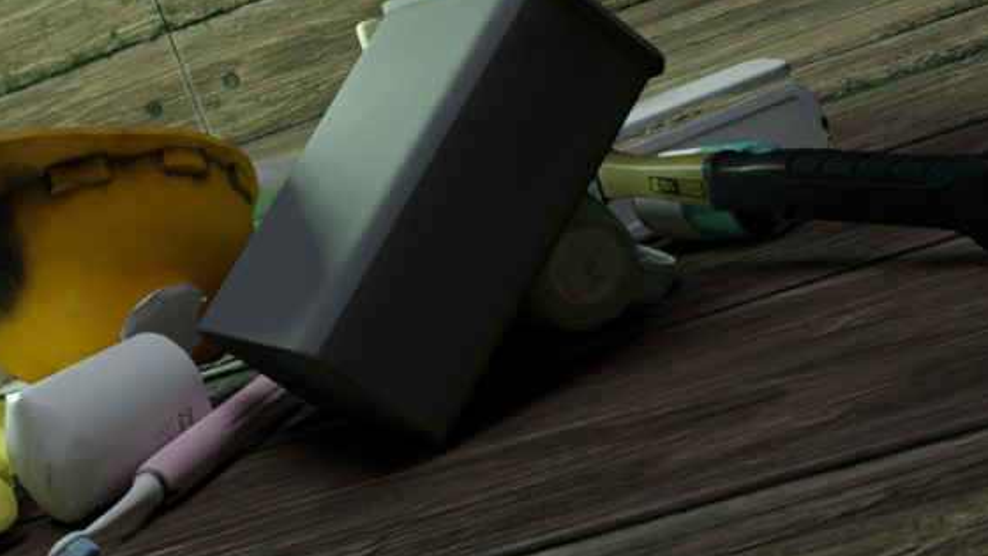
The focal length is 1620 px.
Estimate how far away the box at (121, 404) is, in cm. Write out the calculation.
Edges: (6, 451), (202, 309)
Real size ≈ 13.6 cm
Apparent size = √((202 - 6)² + (451 - 309)²) = 242 px
Distance from the camera = focal length · real size / apparent size = 1620 · 13.6 / 242 = 91.0 cm
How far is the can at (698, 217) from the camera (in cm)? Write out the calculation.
Edges: (633, 201), (790, 225)
Real size ≈ 9.3 cm
Apparent size = √((790 - 633)² + (225 - 201)²) = 159 px
Distance from the camera = focal length · real size / apparent size = 1620 · 9.3 / 159 = 94.8 cm
